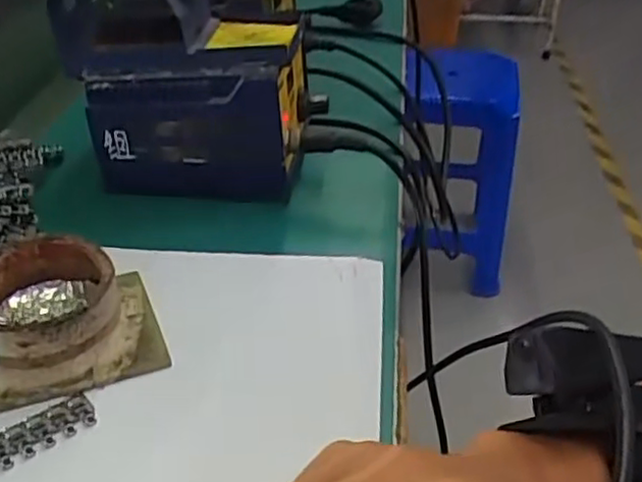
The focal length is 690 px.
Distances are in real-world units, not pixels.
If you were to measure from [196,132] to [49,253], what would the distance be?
13.7 cm

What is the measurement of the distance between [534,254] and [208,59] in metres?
1.824

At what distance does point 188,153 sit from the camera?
48.1 centimetres

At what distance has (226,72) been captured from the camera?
46.0cm

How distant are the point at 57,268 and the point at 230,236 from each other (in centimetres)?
15.2

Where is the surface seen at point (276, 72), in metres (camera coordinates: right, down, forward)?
(-0.031, -0.107, 0.457)

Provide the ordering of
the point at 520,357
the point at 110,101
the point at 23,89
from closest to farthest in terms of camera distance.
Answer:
the point at 520,357 → the point at 110,101 → the point at 23,89

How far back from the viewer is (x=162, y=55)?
0.473 meters

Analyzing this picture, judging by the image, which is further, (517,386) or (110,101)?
(110,101)

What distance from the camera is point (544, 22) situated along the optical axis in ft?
7.919

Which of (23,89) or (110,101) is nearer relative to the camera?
(110,101)

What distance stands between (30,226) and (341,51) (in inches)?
13.11

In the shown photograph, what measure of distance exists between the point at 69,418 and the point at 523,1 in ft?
8.693

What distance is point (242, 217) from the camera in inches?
19.99

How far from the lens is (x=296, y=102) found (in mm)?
508

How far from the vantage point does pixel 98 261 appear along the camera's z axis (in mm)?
379

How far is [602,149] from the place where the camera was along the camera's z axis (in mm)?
2152

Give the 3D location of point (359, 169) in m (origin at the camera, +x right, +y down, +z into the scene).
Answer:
(0.024, -0.048, 0.499)

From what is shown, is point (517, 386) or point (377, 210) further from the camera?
point (377, 210)

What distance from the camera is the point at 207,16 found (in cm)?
49.8

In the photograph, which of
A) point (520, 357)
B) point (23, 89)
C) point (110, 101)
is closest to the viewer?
point (520, 357)

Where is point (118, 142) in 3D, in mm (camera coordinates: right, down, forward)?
(-145, -69, 482)

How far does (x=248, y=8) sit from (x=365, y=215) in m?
0.230
